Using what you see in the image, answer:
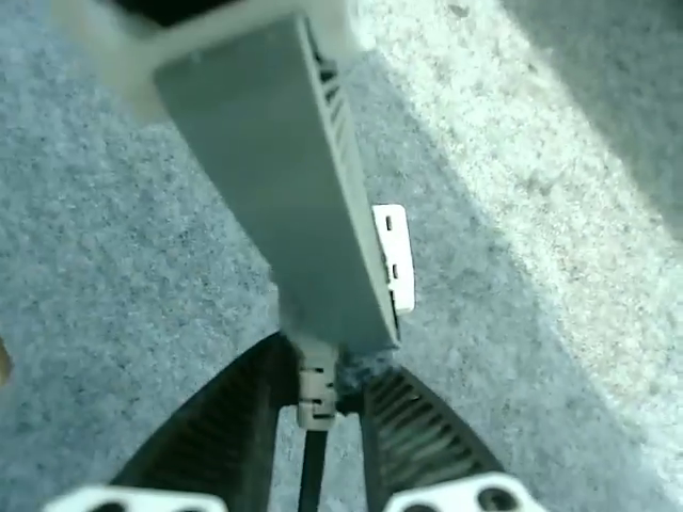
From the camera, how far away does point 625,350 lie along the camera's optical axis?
9.46 inches

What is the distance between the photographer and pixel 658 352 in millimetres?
243

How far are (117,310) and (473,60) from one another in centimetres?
22.4

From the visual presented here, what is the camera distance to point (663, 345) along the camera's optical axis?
24.4 centimetres

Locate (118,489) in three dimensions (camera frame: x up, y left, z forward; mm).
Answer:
(-37, 38, 77)

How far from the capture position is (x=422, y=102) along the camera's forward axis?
25.8 cm

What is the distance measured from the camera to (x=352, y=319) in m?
0.112

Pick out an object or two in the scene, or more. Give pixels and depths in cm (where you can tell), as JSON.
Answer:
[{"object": "white outlet socket", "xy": [393, 256]}, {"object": "grey plug", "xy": [283, 181]}, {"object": "grey carpet", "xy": [96, 267], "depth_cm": 21.4}]

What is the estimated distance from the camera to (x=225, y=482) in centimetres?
8.1

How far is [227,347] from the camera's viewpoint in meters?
0.213

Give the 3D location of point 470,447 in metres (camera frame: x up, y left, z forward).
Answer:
(-0.035, -0.021, 0.088)

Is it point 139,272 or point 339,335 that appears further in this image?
point 139,272

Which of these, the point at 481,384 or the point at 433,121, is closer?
the point at 481,384

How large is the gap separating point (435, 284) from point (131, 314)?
139 millimetres

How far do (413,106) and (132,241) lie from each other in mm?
156

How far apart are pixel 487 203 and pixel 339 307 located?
0.161m

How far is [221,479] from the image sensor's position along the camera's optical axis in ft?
0.265

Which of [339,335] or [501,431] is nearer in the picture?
[339,335]
